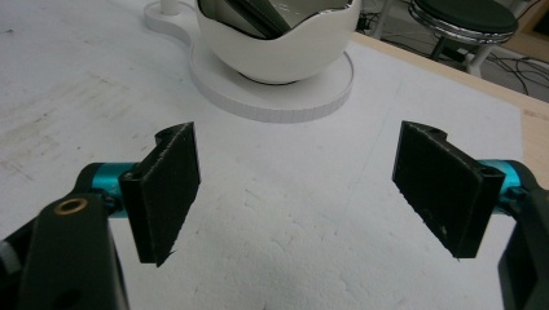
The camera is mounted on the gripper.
Q: Determine whether the surface at [530, 29] is positioned farther from the camera than the surface at [440, 122].
a) No b) Yes
A: b)
Q: How far from the surface at [531, 40] is the surface at [17, 212]?
a) 5.194 metres b) 2.632 metres
A: b)
Q: Taking the surface at [17, 212] as the reference, how far behind it is the surface at [47, 87] in depth?
a) 0.049 metres b) 0.072 metres c) 0.108 metres
A: b)
Q: What is the distance between the camera and the surface at [43, 75]?
a) 0.421 metres b) 0.247 metres
A: b)
